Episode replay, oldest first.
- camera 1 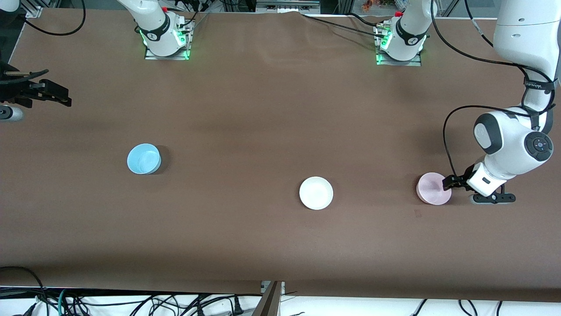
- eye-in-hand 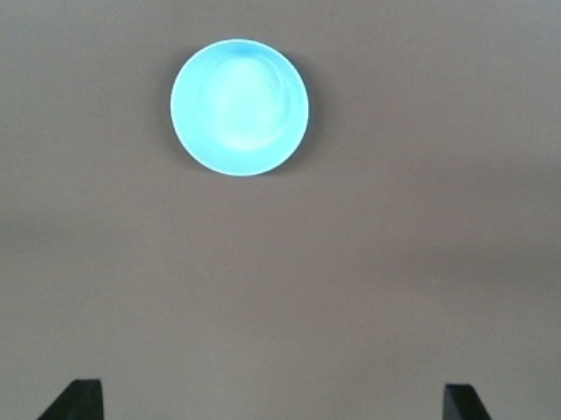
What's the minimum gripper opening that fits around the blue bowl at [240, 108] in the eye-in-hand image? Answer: 12 centimeters
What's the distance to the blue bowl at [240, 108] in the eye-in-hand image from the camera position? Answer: 54 centimeters
